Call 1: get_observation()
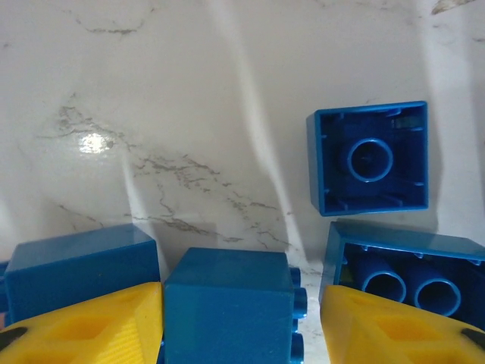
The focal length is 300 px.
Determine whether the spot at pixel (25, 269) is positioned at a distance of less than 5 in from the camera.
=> Yes.
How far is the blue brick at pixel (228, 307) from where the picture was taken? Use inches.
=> Around 3.4 in.
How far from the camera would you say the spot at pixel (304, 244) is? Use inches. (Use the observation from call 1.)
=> Around 4.5 in.
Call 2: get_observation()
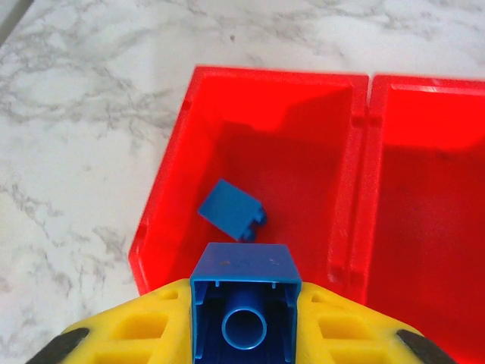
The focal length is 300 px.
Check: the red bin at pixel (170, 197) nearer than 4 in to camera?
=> No.
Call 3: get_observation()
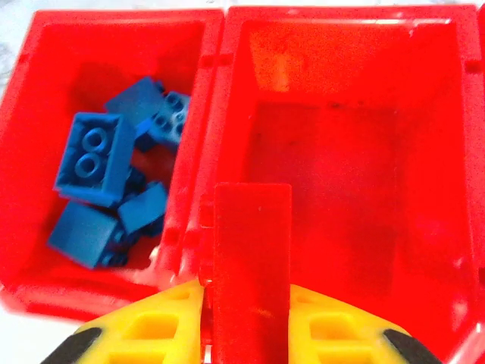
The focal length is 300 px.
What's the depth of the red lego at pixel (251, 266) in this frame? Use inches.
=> Around 2.5 in.
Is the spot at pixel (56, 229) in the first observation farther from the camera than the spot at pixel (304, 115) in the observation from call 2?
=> No.
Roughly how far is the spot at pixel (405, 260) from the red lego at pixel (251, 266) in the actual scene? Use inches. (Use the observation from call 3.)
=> Around 5.4 in.
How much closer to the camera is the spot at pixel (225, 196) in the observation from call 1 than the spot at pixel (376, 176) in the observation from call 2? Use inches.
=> 1.7 in.
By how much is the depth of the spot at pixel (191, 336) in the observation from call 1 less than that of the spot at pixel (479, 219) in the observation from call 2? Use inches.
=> 4.8 in.
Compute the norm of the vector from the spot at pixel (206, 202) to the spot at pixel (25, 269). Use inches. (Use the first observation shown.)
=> Around 2.3 in.
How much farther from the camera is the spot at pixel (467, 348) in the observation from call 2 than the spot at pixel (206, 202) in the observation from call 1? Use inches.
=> 2.8 in.
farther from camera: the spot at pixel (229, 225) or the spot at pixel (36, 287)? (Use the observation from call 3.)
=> The spot at pixel (36, 287).
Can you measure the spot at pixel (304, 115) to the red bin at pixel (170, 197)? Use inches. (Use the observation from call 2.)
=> Around 4.5 in.
